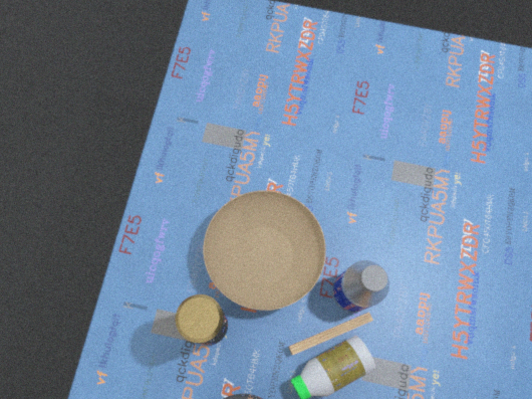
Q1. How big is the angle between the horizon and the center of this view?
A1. 71 degrees

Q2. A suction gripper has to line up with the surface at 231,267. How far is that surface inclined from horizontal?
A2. 33 degrees

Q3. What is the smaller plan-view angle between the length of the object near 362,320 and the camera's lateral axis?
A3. 23 degrees

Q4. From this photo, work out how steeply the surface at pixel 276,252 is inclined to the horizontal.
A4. 0 degrees

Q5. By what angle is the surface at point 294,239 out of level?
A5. 33 degrees

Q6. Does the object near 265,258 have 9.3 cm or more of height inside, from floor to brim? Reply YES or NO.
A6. NO

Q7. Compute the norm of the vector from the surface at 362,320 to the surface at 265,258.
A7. 15.6 cm

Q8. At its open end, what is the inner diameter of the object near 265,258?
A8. 16.0 cm

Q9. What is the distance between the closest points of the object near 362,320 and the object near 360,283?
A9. 0.6 cm

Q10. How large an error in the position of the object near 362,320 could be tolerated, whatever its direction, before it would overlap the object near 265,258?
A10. 5.5 cm

